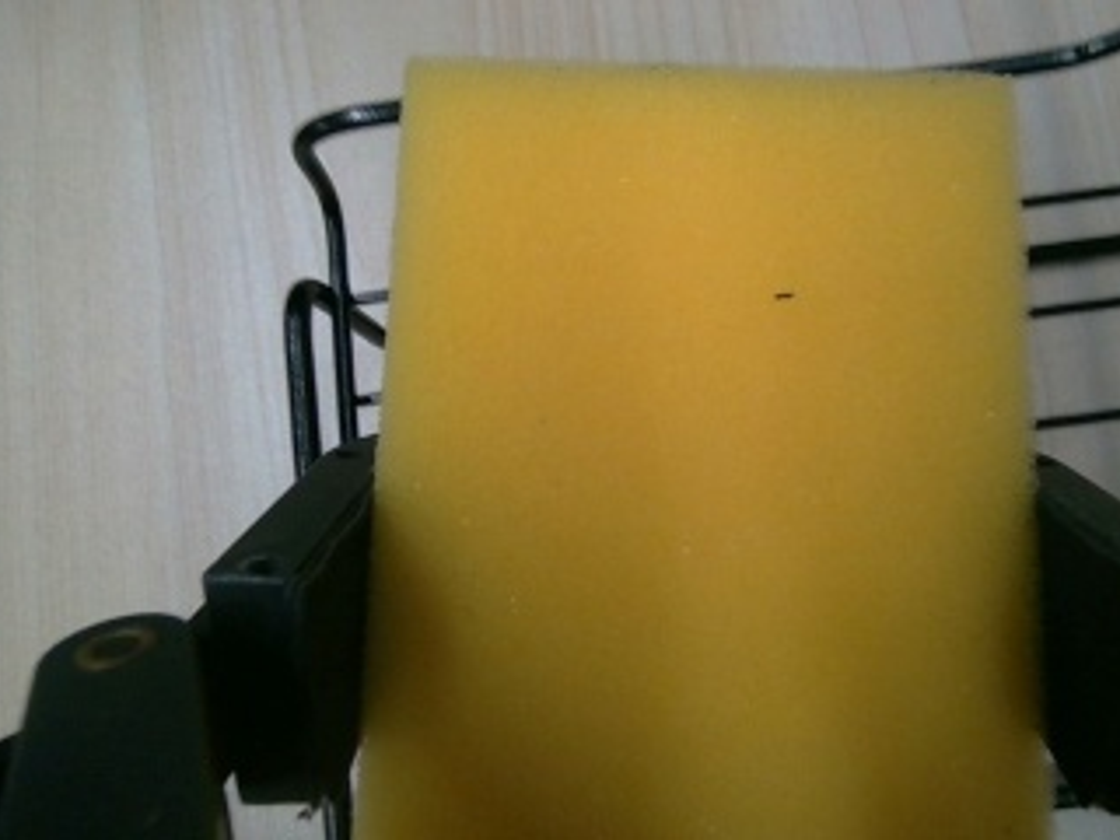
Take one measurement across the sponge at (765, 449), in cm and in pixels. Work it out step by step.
Real span ≈ 6.7 cm
Endpoints: (379, 449), (1030, 449)
Span in the image = 1030 - 379 = 651 px
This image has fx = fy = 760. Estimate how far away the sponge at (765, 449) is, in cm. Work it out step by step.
Depth = focal length × real span / span in the image = 760 × 6.7 / 651 = 7.8 cm
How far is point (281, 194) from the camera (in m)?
0.167
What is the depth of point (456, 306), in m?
0.078
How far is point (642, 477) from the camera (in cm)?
7.6
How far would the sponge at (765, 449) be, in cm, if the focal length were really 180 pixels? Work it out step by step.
Depth = focal length × real span / span in the image = 180 × 6.7 / 651 = 1.9 cm
